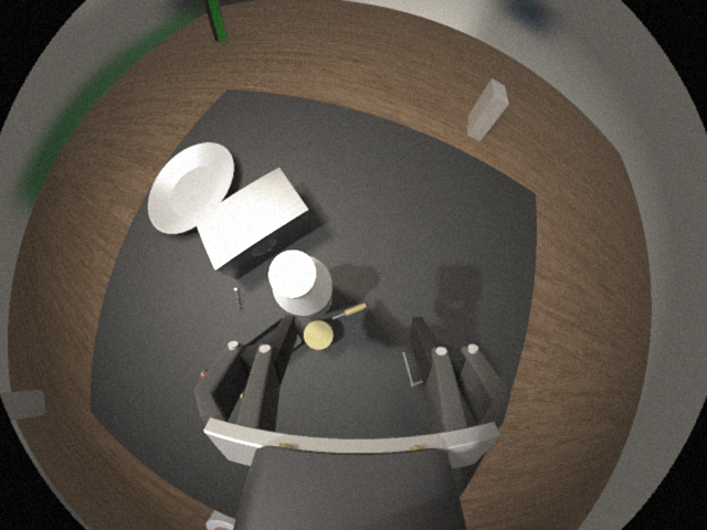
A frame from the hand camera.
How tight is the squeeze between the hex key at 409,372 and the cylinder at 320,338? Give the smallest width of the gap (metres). 0.094 m
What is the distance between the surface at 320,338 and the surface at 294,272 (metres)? 0.134 m
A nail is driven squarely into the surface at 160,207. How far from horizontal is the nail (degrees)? 58°
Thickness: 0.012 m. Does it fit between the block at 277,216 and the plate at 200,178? yes
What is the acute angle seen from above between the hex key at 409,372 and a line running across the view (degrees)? 74°
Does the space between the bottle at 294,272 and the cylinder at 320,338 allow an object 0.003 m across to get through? yes
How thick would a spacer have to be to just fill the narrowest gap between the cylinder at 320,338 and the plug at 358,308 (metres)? 0.008 m
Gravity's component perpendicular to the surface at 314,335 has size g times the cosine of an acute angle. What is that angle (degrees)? 0°
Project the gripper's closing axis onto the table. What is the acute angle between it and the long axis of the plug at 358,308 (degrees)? 23°
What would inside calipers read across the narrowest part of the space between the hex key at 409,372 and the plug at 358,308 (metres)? 0.078 m
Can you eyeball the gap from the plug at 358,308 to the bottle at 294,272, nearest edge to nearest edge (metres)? 0.011 m
